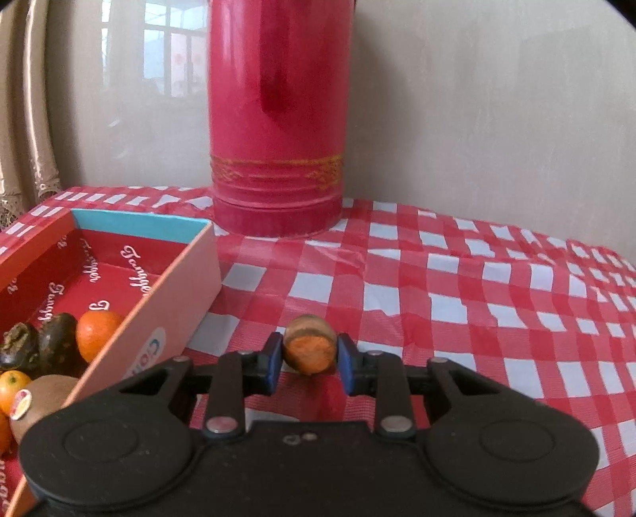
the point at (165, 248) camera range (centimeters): 21
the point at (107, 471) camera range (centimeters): 3
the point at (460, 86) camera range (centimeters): 29
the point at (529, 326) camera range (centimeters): 19
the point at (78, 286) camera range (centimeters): 21
